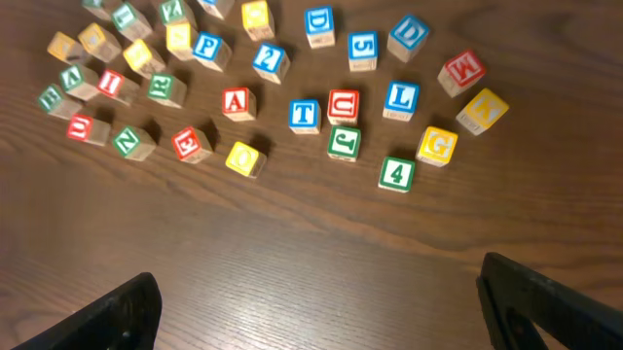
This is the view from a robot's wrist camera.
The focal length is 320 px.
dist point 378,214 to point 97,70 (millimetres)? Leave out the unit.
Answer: 416
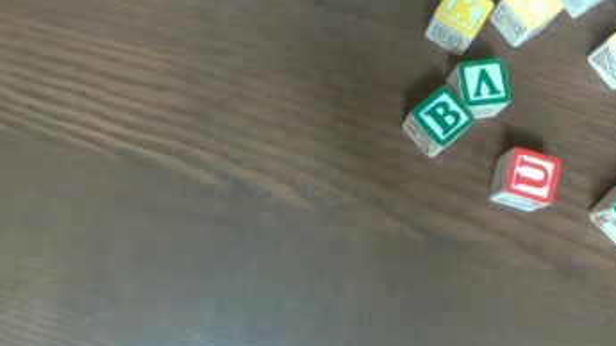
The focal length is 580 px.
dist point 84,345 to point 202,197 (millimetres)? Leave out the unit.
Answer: 121
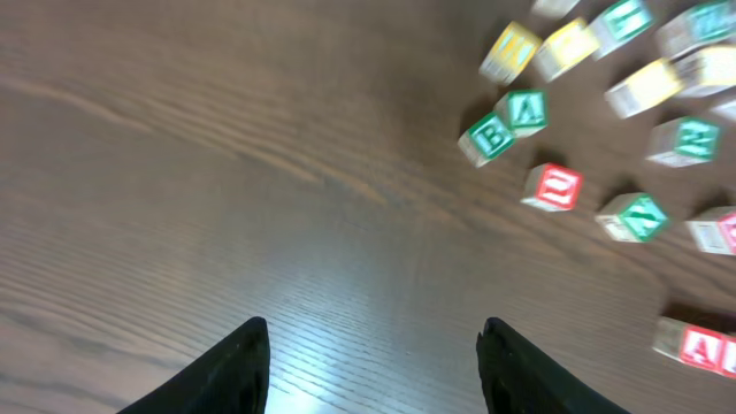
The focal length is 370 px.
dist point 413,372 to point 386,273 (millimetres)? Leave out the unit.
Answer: 87
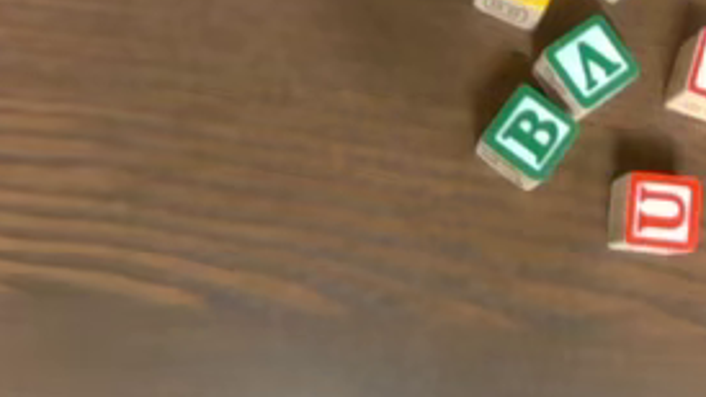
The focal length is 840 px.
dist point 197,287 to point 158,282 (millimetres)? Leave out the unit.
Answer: 16
